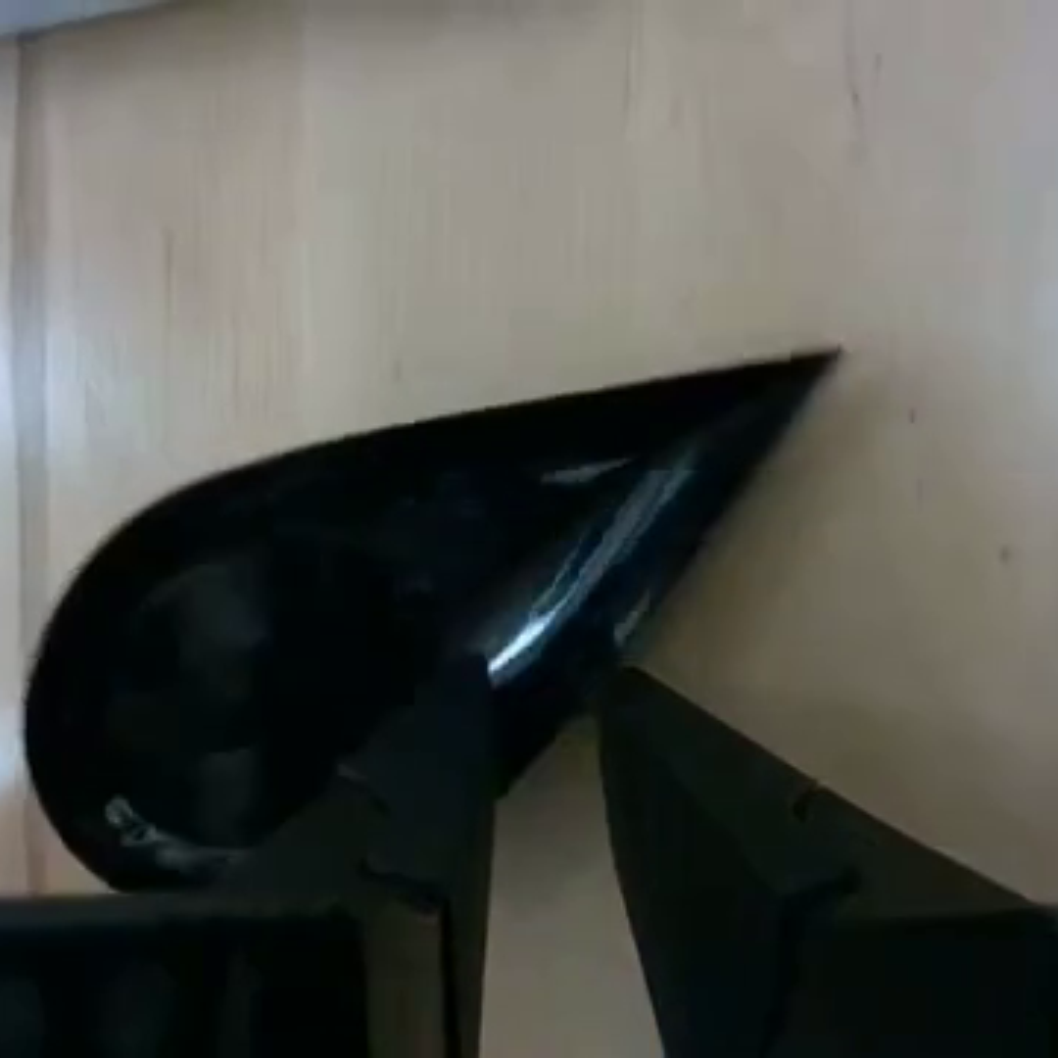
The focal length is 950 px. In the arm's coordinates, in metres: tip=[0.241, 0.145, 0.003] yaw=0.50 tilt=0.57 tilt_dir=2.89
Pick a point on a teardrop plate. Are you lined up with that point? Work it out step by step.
Teardrop plate: at (377, 630)
Where the gripper would land: (557, 702)
Offset right in the image ≈ -0.013 m
Offset up in the image ≈ 0.009 m
Image right, in the arm's axes = (cos(yaw), sin(yaw)) = (cos(0.50), sin(0.50)) = (0.878, 0.479)
Image up, in the arm's axes = (-sin(yaw), cos(yaw)) = (-0.479, 0.878)
Move = offset right · image right + offset up · image up = -0.013 · (0.878, 0.479) + 0.009 · (-0.479, 0.878) = (-0.016, 0.002) m
Target = tip + move = (0.241, 0.145) + (-0.016, 0.002) = (0.225, 0.147) m
Distance to move = √((-0.016)² + 0.002²) = 0.016 m
Lined up (within 0.02 m)? 0.016 < 0.02, so yes
